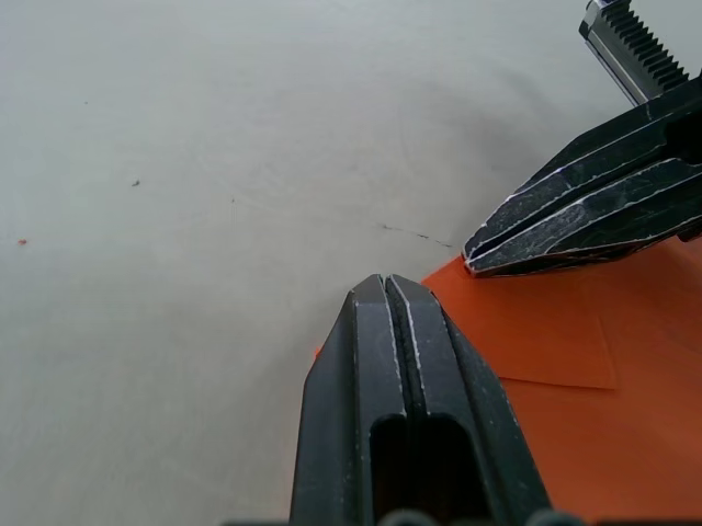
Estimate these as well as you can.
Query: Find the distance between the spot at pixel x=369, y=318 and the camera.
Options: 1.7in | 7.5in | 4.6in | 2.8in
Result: 2.8in
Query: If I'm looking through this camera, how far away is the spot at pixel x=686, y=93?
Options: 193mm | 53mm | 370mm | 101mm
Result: 101mm
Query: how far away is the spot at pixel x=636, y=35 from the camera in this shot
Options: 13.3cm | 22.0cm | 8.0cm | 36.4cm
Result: 13.3cm
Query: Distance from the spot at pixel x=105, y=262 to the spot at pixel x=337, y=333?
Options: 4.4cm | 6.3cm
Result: 6.3cm
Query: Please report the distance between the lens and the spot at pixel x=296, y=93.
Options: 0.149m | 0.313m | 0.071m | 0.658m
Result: 0.149m
